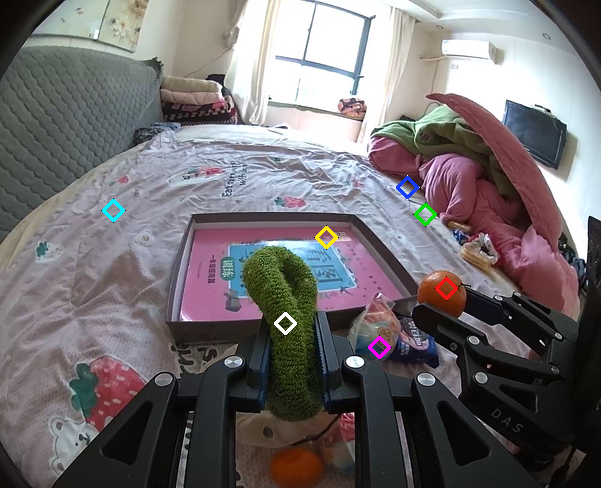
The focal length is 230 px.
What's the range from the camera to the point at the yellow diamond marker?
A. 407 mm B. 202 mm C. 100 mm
A
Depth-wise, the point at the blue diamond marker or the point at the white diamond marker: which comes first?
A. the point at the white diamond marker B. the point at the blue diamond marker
A
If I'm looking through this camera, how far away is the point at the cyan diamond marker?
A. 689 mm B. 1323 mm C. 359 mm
C
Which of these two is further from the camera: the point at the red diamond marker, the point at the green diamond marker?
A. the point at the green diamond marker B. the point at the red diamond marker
A
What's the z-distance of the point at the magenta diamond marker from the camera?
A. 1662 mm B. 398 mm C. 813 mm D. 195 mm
D
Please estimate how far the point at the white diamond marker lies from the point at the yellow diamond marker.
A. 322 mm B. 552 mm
A
